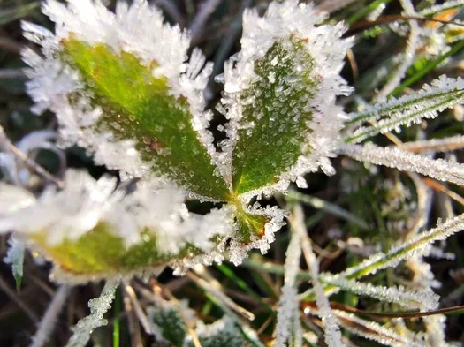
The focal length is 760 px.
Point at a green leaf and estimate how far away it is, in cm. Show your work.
Pixel: (146, 115)
Edges: (72, 37), (225, 199)
Apparent size = √((225 - 72)² + (199 - 37)²) = 223 px
True size ≈ 2.1 cm
Depth = focal length · true size / apparent size = 760 · 2.1 / 223 = 7.2 cm
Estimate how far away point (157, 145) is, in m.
0.072
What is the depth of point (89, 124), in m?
0.073
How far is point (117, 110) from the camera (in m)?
0.072
